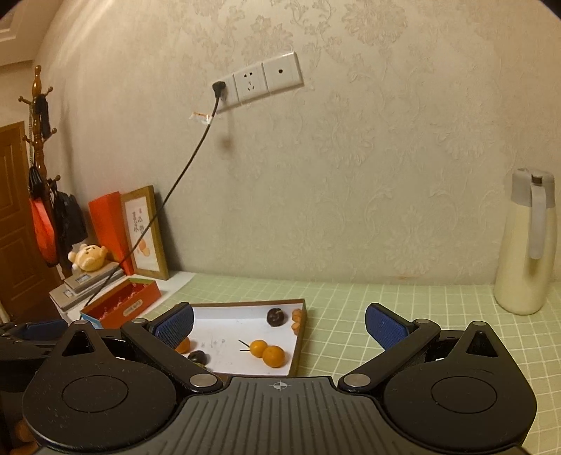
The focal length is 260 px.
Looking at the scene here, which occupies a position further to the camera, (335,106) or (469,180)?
(335,106)

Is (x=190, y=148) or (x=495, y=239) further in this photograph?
(x=190, y=148)

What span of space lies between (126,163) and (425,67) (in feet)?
3.403

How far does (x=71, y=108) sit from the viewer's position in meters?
1.023

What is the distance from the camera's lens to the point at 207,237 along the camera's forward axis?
811 mm

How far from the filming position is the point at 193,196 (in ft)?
2.546

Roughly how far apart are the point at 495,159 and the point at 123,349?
0.606 metres

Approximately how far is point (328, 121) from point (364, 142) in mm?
89

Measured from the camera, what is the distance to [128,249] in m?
0.975

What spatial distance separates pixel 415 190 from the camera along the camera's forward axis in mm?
487

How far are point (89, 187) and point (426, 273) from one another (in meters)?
1.528

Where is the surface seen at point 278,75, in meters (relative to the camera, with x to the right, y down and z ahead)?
(0.000, -0.374, 0.517)

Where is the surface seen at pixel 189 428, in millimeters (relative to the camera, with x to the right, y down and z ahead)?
(-18, 37, 40)

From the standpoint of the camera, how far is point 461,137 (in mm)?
398

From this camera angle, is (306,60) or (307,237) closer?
(306,60)

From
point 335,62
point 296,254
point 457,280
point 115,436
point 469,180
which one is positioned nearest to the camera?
point 115,436

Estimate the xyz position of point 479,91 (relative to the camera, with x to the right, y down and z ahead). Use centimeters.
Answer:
(39.3, -29.1, 33.8)

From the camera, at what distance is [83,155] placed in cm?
106.8

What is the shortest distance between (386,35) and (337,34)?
10.6cm

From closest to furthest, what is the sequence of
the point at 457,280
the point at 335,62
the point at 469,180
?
1. the point at 469,180
2. the point at 335,62
3. the point at 457,280

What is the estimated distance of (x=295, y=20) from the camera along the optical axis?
0.445 m

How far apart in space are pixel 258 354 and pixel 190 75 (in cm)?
73.4

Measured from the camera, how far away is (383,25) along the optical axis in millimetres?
374
